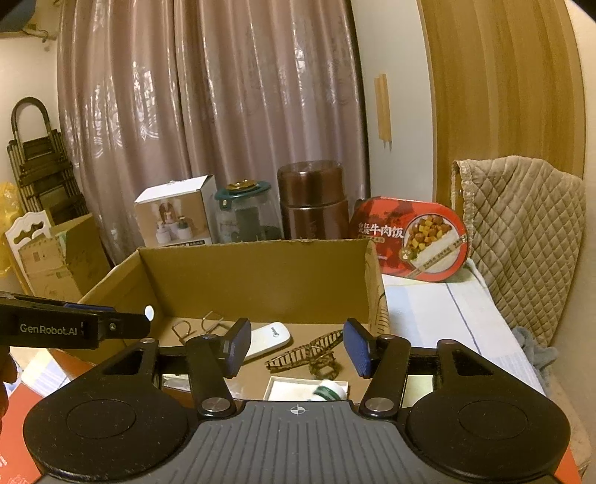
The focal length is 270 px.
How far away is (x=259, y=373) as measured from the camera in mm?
316

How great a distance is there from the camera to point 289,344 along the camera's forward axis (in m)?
0.352

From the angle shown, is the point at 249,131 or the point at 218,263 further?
the point at 249,131

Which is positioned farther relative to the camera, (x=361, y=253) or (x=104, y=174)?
(x=104, y=174)

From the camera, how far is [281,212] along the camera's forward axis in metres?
0.469

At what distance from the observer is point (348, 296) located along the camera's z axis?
13.77 inches

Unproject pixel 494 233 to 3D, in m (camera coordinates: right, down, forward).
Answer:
(0.398, -0.048, 0.458)

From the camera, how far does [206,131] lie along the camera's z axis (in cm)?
122.9

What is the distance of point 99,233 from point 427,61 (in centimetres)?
199.4

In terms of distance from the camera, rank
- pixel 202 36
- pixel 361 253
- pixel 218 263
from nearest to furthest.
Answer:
pixel 361 253 → pixel 218 263 → pixel 202 36

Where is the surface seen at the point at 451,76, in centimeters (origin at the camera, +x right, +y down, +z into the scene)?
(29.6, -34.7, 39.1)

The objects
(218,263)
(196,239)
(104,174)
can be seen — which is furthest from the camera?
(104,174)

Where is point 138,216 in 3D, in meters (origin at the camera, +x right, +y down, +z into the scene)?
(-0.285, -0.074, 0.439)

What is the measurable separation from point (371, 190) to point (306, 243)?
1.053 m

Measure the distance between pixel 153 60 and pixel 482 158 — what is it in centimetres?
154.6

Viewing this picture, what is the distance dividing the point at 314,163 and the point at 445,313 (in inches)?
12.31

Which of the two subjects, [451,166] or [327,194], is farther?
[451,166]

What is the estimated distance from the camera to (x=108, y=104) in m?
1.152

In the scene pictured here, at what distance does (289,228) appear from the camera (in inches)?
18.24

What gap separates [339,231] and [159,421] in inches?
16.47

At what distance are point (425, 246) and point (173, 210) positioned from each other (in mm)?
426

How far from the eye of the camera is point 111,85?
1.090m

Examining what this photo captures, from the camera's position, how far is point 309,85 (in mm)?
1096
